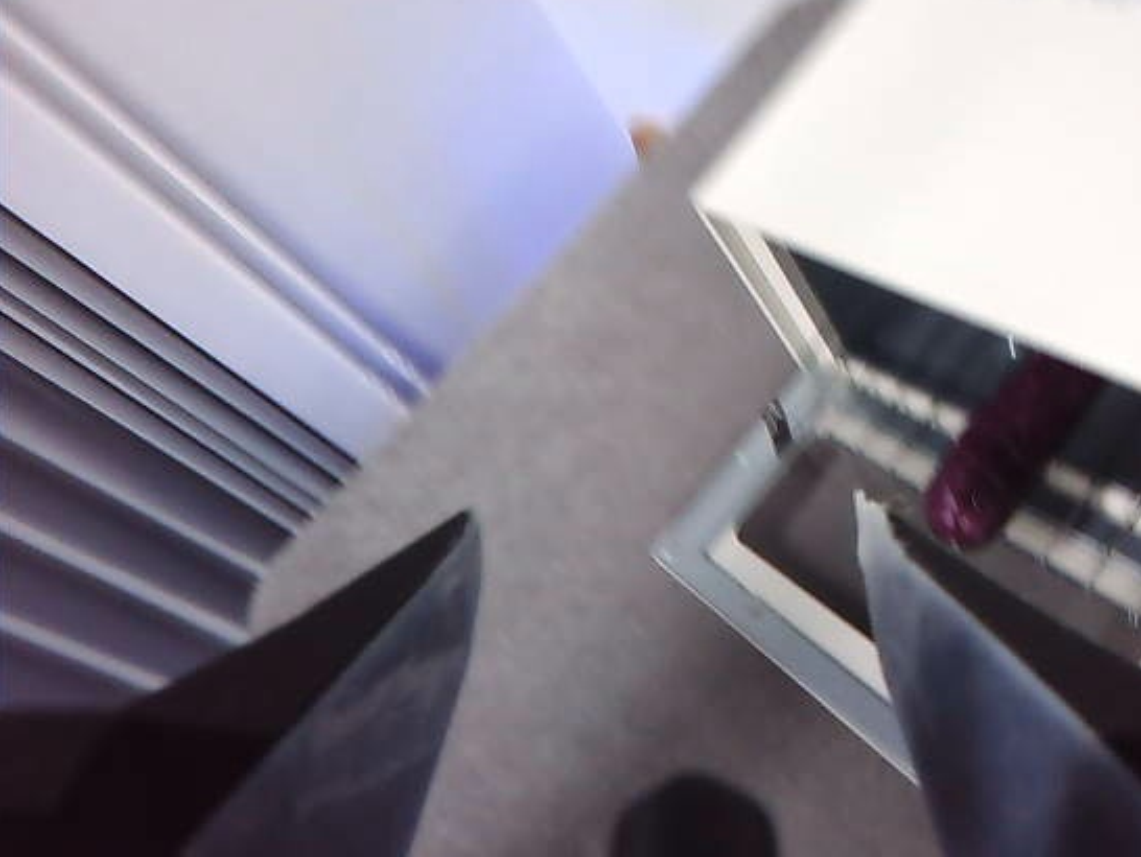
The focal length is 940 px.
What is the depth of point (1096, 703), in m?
0.082
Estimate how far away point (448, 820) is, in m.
0.589
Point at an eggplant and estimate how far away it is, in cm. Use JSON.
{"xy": [1002, 454], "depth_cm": 44.2}
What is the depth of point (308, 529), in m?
0.803
